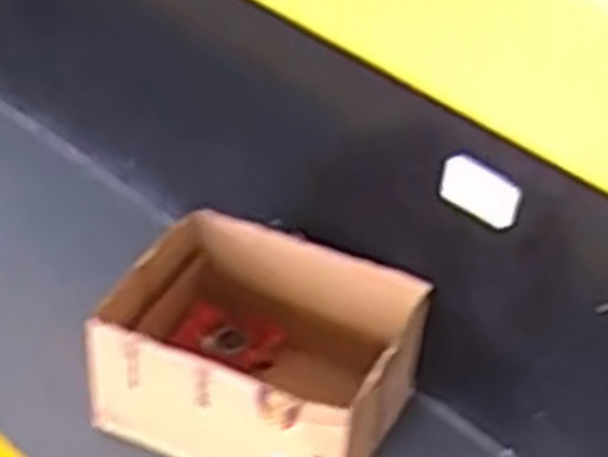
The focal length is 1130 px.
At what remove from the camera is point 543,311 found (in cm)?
174.6

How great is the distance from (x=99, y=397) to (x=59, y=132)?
2.912ft

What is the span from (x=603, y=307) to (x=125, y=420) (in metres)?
0.80

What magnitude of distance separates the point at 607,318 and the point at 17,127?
4.835 feet

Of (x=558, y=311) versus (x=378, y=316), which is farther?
(x=378, y=316)

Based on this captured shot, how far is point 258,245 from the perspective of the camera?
1.99 metres

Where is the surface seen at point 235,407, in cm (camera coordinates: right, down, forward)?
(-10.4, 27.4, 172.5)

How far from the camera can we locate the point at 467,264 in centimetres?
179.8

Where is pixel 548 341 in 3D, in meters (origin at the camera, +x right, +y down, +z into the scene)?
(0.387, 0.178, 1.763)

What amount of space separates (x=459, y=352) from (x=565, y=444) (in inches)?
9.06

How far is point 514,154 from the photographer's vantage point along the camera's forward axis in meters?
1.73

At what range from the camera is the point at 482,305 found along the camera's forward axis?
1.81 metres

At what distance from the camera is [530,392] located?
5.955ft

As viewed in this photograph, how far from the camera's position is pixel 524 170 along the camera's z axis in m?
1.69

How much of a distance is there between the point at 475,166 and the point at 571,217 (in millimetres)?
161

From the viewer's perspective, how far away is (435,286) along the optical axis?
1.88 metres

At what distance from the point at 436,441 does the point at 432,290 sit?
10.58 inches

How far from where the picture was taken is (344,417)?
1.67 metres

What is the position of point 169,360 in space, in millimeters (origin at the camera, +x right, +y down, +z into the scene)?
(-208, 205, 1758)
